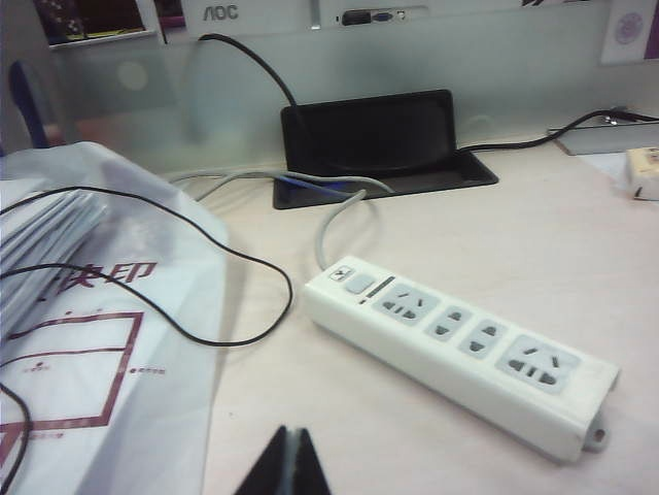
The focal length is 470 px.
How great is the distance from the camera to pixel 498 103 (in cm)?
64.7

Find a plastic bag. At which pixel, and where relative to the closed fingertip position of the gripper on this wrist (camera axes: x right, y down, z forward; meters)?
(83, 340), offset (-0.159, 0.023, 0.217)

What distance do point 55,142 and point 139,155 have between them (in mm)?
98

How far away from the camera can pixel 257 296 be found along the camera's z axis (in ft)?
1.277

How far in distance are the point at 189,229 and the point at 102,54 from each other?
304mm

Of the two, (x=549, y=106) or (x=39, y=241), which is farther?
(x=549, y=106)

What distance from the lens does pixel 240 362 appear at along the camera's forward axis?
324 mm

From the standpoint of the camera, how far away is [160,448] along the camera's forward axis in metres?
0.261

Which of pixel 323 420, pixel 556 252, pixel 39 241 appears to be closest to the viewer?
pixel 323 420

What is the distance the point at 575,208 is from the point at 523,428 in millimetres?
298

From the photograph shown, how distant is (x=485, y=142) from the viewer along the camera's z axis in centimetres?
65.9

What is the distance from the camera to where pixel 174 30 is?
0.804 m

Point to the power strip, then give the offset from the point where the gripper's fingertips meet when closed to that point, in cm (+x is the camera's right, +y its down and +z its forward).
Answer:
(463, 351), offset (8.1, 2.0, 17.2)

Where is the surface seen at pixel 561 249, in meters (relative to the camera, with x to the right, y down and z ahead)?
(0.195, 0.000, 0.411)

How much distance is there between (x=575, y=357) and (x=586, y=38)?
52.0 centimetres

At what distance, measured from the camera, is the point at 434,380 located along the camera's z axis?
0.905 ft

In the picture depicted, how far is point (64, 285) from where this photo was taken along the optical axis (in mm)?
368

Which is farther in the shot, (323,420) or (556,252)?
(556,252)

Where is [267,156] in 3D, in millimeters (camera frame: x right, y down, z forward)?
(-99, -129, 651)
